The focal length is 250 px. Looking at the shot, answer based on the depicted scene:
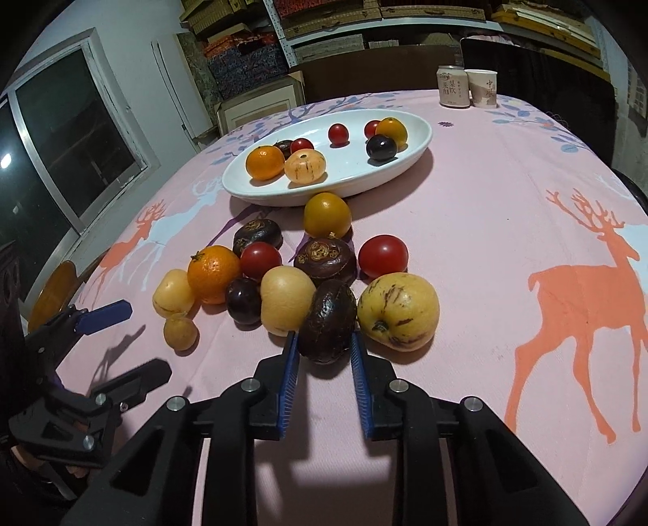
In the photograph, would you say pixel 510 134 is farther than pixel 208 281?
Yes

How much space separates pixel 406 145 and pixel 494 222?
0.475 feet

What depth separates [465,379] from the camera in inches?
4.13

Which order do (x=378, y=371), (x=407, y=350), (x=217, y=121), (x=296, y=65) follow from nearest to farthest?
1. (x=378, y=371)
2. (x=407, y=350)
3. (x=296, y=65)
4. (x=217, y=121)

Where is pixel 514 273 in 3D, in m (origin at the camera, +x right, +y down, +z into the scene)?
(0.126, -0.002, 0.132)

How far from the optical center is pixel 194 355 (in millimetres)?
159

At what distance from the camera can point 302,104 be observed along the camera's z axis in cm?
113.8

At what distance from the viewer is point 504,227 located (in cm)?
15.7

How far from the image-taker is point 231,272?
0.169 m

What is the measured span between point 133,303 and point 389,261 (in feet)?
0.885

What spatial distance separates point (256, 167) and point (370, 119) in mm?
189

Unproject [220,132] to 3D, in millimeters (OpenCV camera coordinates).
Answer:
(-708, -962, 1361)

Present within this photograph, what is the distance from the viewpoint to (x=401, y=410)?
6.7 cm

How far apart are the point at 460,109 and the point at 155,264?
22.52 inches

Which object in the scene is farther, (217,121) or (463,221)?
(217,121)

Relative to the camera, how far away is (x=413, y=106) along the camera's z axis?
0.402 m

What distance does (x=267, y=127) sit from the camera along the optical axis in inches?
20.03

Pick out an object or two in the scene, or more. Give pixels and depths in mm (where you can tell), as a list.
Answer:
- bench (466, 227): 168 mm
- can (452, 87): 331 mm
- mandarin (214, 273): 164 mm
- pale round fruit (286, 300): 131 mm
- white oval plate (405, 162): 187 mm
- dark brown water chestnut (327, 322)
